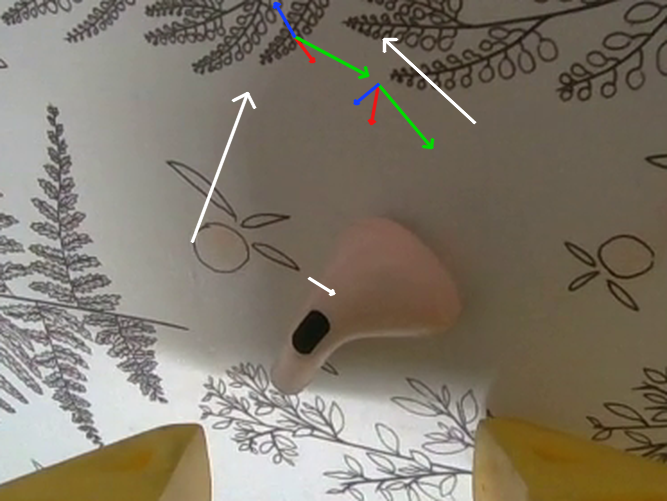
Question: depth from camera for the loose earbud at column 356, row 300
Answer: 8.0 cm

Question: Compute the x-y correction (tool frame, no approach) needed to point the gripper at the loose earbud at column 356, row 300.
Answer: Right by 0.1 cm, then up by 2.6 cm

